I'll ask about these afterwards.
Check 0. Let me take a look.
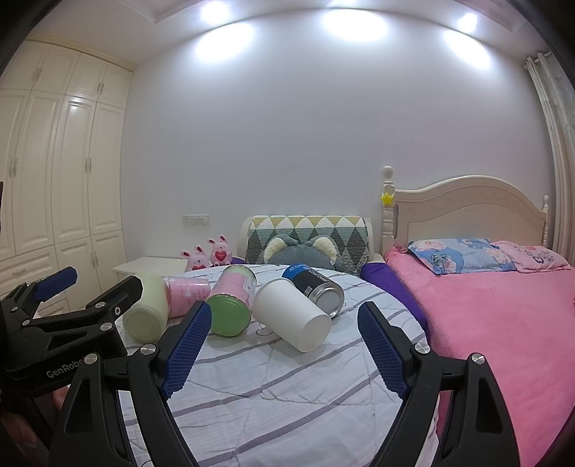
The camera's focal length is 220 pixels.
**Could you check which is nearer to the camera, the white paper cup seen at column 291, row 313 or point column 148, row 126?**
the white paper cup seen at column 291, row 313

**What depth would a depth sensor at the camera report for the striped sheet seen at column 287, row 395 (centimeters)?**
about 17.2 cm

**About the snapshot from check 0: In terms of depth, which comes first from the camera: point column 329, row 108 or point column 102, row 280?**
point column 329, row 108

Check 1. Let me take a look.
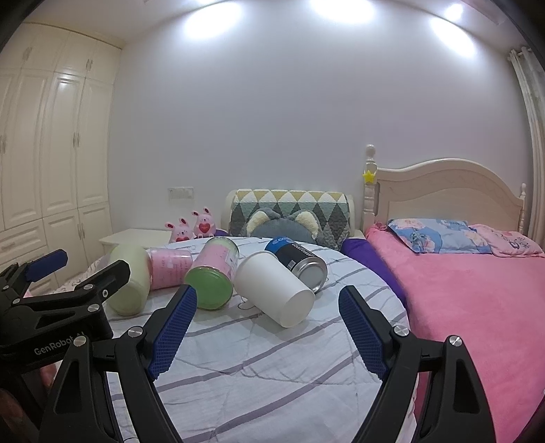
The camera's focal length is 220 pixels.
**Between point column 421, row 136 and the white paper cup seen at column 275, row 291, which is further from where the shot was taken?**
point column 421, row 136

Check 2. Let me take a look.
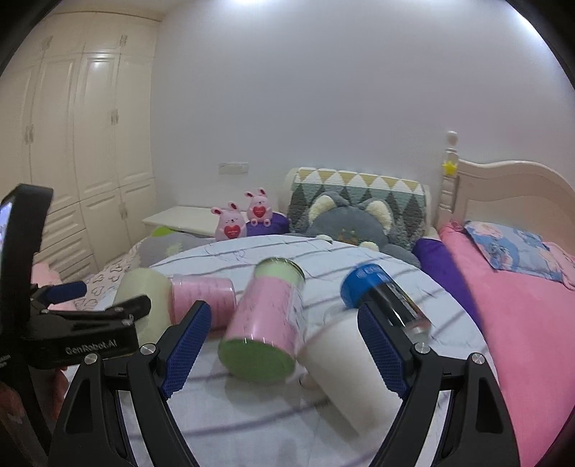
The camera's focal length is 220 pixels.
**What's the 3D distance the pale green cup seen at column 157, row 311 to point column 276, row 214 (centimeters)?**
about 90.1 cm

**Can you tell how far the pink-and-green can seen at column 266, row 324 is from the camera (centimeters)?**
about 16.8 cm

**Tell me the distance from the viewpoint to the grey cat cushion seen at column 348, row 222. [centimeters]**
about 85.8 cm

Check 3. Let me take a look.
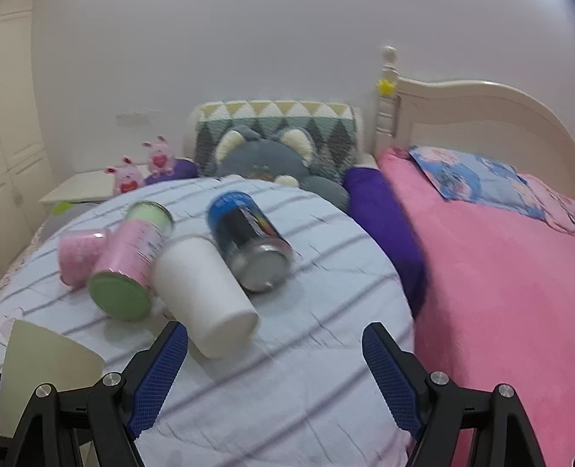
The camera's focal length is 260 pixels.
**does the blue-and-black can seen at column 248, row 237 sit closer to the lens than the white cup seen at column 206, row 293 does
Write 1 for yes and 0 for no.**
0

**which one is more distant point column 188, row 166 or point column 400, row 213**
point column 188, row 166

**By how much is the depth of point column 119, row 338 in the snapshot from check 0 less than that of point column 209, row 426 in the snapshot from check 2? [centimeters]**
5.3 cm

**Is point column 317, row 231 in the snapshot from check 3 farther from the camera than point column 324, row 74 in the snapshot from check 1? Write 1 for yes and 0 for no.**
0

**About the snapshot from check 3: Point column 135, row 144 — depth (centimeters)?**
about 127.4 cm

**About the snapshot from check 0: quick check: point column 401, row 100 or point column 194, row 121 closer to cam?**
point column 401, row 100

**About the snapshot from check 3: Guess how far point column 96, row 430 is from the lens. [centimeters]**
about 4.1 cm

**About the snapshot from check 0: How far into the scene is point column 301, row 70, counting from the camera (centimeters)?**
about 112.0 cm

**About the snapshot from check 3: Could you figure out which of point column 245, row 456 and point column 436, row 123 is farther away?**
point column 436, row 123

